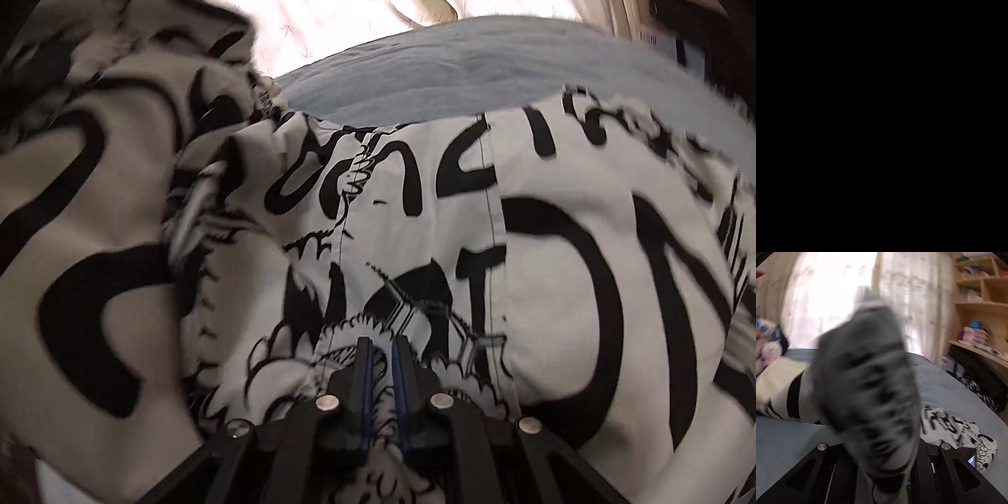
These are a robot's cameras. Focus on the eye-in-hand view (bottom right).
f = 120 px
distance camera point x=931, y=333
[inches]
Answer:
Depth: 44.7 inches.
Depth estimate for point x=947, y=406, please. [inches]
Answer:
The camera is 16.1 inches from point x=947, y=406.
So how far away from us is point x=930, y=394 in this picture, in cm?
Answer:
47.9 centimetres, roughly.
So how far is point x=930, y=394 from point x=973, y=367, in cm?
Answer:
Best guess: 69.9 centimetres.
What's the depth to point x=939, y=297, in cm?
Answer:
I'd estimate 99.1 centimetres.
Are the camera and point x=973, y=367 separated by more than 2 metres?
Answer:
Nope
